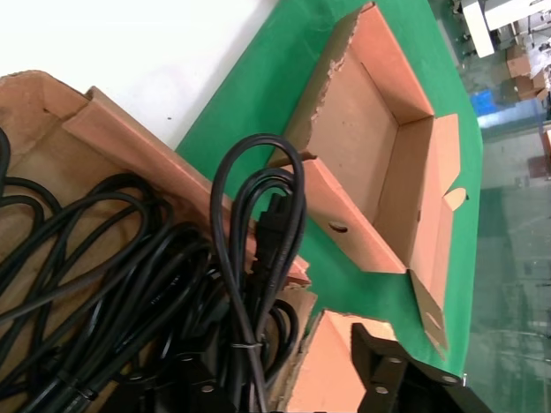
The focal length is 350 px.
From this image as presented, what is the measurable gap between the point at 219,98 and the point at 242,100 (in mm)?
24

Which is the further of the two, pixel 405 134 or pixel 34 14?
pixel 405 134

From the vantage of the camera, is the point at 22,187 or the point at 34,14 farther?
the point at 34,14

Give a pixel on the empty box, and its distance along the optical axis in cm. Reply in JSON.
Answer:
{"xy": [381, 144], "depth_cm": 46.8}

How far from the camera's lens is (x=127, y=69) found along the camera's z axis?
0.237 m

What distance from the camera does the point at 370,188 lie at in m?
0.429

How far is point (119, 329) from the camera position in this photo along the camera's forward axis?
0.577ft

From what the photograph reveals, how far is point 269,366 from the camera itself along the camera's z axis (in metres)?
0.240

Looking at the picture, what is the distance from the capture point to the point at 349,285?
14.62 inches

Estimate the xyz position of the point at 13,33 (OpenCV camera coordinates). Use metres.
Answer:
(-0.145, -0.096, 0.191)

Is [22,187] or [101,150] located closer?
[22,187]

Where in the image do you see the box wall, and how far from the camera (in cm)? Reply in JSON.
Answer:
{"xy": [126, 136], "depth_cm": 17.6}

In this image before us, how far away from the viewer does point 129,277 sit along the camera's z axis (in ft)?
0.611

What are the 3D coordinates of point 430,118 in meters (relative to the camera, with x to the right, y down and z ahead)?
(0.218, -0.124, 0.484)

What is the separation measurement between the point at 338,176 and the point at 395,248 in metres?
0.101

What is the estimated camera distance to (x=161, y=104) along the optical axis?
9.90 inches

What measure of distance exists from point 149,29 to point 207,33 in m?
0.054

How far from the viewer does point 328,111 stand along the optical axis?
39.0 cm

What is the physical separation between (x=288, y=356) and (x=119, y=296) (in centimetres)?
12.1
